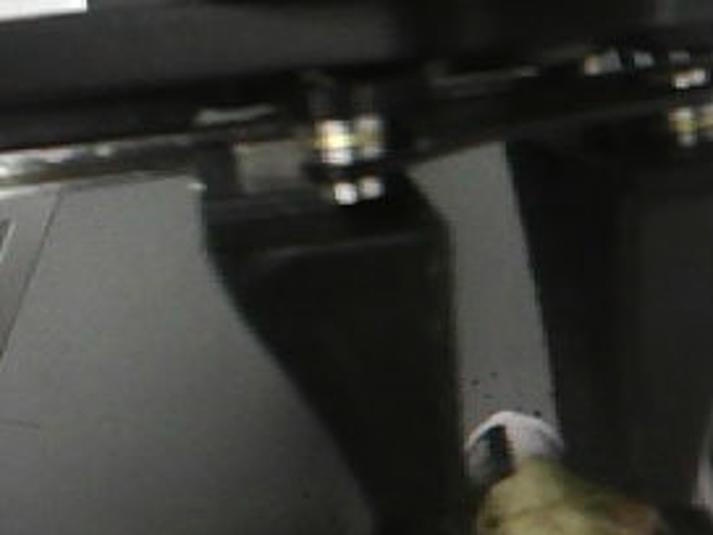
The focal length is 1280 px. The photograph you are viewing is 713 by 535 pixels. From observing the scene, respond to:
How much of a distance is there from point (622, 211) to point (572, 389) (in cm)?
2.8

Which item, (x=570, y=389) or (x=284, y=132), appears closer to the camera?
(x=284, y=132)

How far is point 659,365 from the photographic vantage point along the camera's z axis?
0.455ft

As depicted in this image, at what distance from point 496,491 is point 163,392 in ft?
3.662

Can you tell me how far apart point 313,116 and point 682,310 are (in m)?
0.047

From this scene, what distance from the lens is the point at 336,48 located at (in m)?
0.119

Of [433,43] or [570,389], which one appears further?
[570,389]

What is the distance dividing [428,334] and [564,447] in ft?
0.134

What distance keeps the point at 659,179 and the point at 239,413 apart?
1.100 metres

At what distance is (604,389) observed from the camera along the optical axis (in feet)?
0.467

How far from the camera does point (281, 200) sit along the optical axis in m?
0.119

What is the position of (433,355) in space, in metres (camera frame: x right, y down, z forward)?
(0.007, 0.008, 0.123)

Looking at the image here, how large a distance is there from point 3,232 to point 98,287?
812 millimetres

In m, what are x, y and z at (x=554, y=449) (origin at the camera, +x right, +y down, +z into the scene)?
(0.023, 0.021, 0.145)

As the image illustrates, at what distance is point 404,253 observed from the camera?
0.117 meters

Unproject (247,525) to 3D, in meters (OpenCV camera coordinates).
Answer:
(-0.094, 0.227, 1.161)

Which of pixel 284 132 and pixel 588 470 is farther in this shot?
pixel 588 470

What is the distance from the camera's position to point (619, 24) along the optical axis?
0.423 ft

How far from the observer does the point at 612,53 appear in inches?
5.20

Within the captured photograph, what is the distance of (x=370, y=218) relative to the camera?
0.385 feet

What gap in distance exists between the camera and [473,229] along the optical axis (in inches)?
8.75
